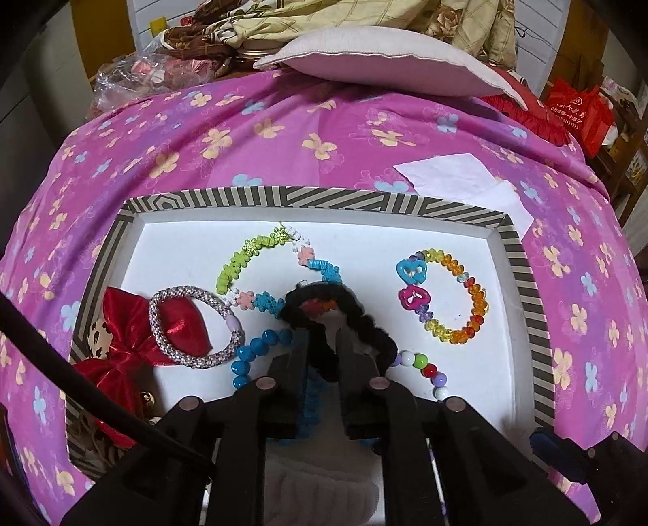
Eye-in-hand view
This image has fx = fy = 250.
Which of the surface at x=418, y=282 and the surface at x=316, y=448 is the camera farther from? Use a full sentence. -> Between the surface at x=418, y=282 and the surface at x=316, y=448, the more distant from the lens is the surface at x=418, y=282.
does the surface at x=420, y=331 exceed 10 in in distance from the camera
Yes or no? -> No.
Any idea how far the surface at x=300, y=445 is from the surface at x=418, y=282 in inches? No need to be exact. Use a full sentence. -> The 3D distance between the surface at x=300, y=445 and the surface at x=418, y=282 comes to 5 in.
